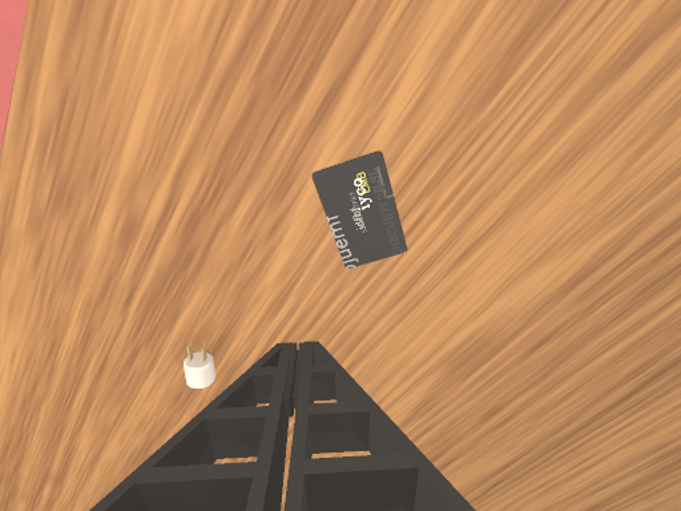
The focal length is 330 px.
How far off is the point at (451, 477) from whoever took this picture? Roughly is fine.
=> 0.43 m
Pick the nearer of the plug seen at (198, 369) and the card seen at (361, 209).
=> the card
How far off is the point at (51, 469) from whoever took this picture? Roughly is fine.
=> 0.41 m
